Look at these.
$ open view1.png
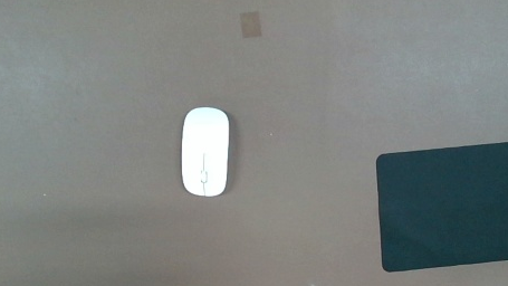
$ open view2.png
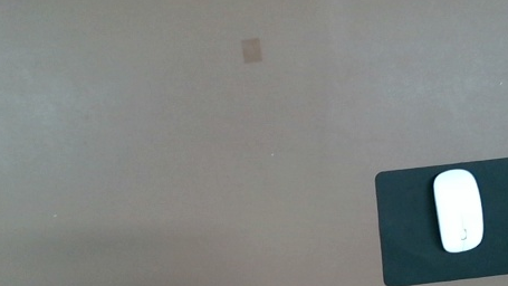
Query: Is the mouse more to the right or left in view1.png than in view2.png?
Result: Left.
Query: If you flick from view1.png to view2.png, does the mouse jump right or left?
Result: Right.
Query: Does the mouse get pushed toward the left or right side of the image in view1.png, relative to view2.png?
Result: Left.
